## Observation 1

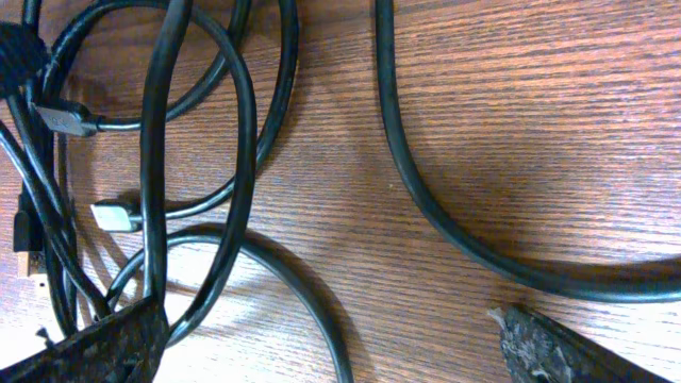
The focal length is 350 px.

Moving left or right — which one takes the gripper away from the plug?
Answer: Right
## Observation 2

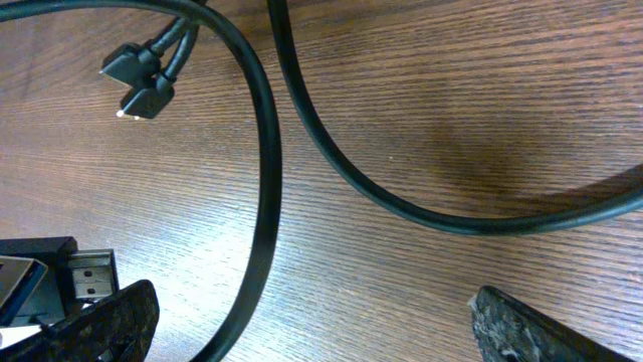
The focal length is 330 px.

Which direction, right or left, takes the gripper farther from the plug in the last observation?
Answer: Right
